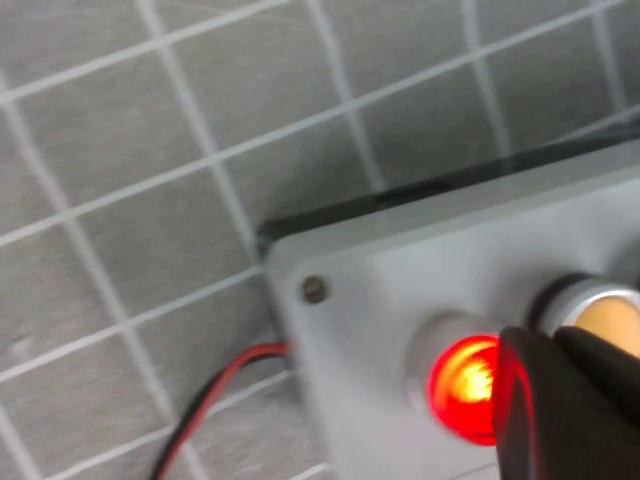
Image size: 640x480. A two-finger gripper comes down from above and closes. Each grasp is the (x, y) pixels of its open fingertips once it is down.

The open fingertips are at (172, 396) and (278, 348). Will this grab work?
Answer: No

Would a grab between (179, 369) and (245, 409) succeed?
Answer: Yes

